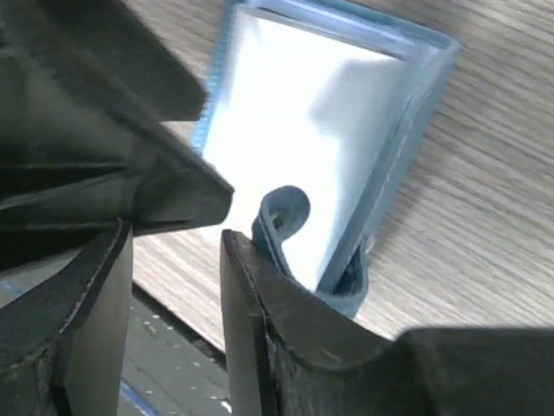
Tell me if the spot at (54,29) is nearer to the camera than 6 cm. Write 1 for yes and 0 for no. 0
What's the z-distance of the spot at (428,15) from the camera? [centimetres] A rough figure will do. approx. 18 cm
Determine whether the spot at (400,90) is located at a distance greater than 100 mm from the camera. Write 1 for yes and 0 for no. 1
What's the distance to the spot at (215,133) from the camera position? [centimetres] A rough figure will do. approx. 22 cm
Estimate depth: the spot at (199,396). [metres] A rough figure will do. approx. 0.29 m
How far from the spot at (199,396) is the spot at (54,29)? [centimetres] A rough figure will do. approx. 22 cm
